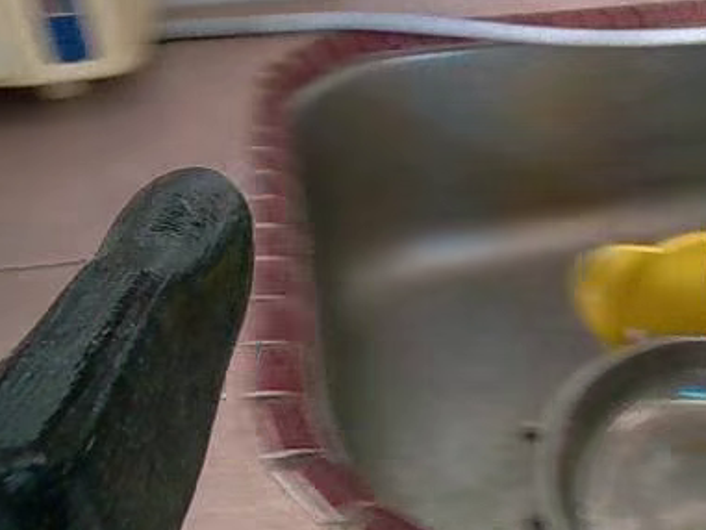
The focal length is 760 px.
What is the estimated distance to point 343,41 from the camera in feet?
1.336

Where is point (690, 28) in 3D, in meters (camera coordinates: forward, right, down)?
(0.405, 0.196, -0.137)

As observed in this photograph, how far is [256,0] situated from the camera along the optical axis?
461mm

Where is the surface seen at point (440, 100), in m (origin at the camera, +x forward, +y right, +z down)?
(0.418, 0.050, -0.094)

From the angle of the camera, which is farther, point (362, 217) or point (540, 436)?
point (362, 217)

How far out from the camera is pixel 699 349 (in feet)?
1.148

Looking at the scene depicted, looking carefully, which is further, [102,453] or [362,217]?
[362,217]

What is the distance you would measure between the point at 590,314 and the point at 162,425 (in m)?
0.327

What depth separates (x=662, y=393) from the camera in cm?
35.2

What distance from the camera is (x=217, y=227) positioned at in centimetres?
8.9

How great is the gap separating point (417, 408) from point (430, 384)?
0.055 ft

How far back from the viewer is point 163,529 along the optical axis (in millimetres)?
81

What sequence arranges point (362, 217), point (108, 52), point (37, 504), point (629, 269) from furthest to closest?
point (362, 217) → point (629, 269) → point (108, 52) → point (37, 504)

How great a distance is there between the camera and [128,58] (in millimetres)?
324

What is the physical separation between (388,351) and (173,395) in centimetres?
33.8

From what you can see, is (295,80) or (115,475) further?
(295,80)

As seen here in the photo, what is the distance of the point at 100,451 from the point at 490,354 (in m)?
0.354

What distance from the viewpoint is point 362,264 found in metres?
0.432

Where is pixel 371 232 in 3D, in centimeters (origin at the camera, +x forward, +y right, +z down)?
(43.4, 1.1, -1.9)

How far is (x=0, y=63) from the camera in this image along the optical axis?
1.014ft

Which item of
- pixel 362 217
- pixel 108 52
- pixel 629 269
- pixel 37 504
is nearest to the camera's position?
pixel 37 504

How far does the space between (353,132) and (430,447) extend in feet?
0.553

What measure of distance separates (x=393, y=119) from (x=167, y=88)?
12.3 cm
